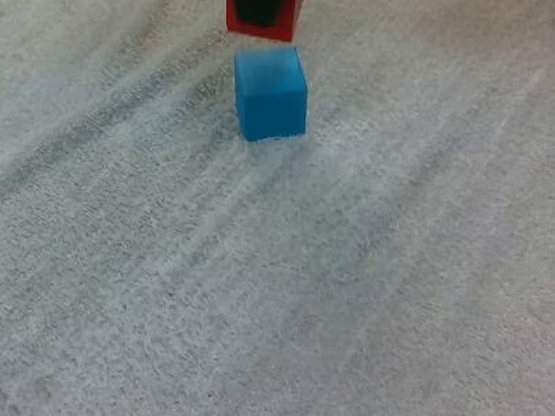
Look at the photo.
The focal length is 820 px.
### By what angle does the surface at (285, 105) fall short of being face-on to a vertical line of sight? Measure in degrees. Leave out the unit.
82

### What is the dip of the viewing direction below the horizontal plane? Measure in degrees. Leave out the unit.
50

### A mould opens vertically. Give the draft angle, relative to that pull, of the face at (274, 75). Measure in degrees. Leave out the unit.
88

